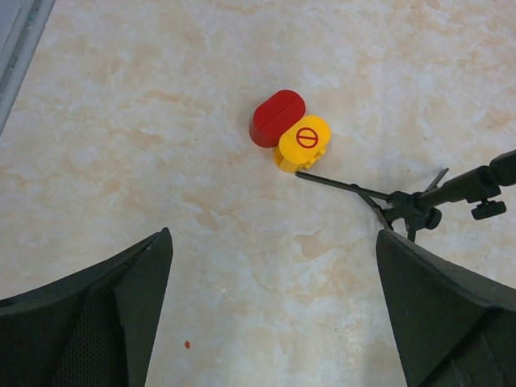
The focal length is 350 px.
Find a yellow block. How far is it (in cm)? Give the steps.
Position in the image: (299, 149)
Endpoints: (279, 167), (325, 122)
Size in pixels = √((325 - 279)² + (167 - 122)²) = 64 px
Physical size ≈ 6.9 cm
Depth = focal length · physical size / size in pixels = 350 · 6.9 / 64 = 37.7 cm
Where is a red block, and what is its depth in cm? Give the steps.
Position in the image: (280, 112)
Endpoints: (253, 141), (297, 94)
Size in pixels = √((297 - 253)² + (141 - 94)²) = 64 px
Physical size ≈ 6.9 cm
Depth = focal length · physical size / size in pixels = 350 · 6.9 / 64 = 37.7 cm
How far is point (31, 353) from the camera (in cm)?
6.3
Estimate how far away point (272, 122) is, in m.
0.362
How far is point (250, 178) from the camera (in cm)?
37.3
